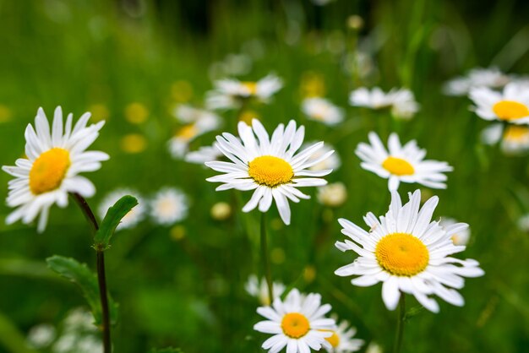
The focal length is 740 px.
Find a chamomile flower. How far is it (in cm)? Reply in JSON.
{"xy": [407, 254], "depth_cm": 23.5}
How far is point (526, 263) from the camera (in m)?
0.421
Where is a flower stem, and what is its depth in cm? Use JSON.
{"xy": [266, 258], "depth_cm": 26.3}
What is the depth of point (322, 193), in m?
0.364
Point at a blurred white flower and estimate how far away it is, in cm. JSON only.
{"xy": [476, 81], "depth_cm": 43.2}
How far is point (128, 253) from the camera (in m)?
0.443
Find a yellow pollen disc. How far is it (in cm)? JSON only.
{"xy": [402, 254], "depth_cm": 23.4}
